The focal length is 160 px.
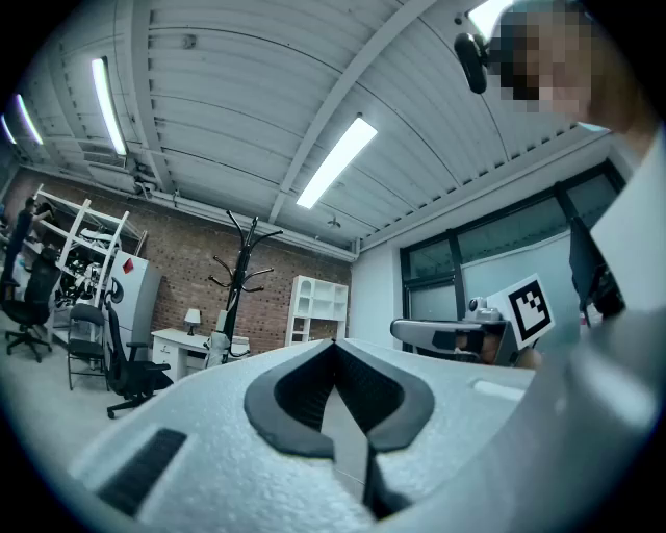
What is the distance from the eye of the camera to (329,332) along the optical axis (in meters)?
2.791

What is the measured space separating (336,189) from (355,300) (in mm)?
2085

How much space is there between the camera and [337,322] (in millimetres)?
2925

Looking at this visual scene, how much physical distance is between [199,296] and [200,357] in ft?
2.943

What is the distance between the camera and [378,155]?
1.458 meters

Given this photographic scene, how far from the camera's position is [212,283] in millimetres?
2075

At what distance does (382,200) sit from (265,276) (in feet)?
7.219

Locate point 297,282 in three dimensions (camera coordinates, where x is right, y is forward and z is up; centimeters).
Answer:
(-59.9, 251.9, -30.7)

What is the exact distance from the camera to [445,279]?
1.949 meters

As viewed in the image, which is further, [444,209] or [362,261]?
[362,261]

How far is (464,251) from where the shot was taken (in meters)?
1.886

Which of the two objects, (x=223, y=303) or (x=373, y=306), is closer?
(x=223, y=303)

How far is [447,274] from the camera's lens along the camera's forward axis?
1933mm

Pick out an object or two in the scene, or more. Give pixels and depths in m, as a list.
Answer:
- umbrella (219,348): 0.529 m
- coat stand (239,273): 0.684 m

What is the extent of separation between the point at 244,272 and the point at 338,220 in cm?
215.9

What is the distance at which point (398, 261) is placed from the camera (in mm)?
2646

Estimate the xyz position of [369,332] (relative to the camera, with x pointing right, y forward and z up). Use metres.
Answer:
(0.629, 2.564, -1.196)

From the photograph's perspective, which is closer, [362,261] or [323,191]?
[323,191]
